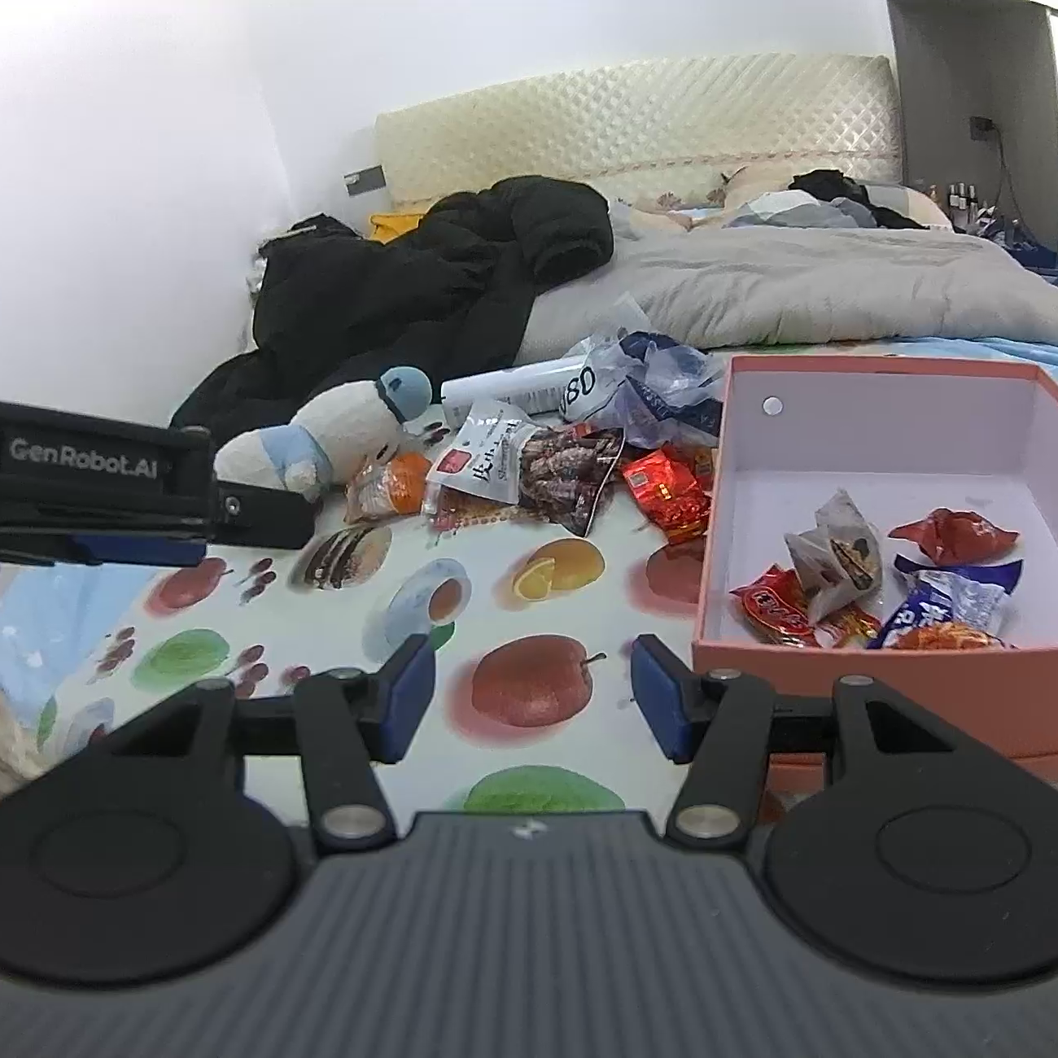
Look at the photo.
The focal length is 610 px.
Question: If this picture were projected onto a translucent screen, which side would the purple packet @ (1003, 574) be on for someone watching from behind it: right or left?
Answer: left

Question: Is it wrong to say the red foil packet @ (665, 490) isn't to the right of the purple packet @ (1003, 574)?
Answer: no

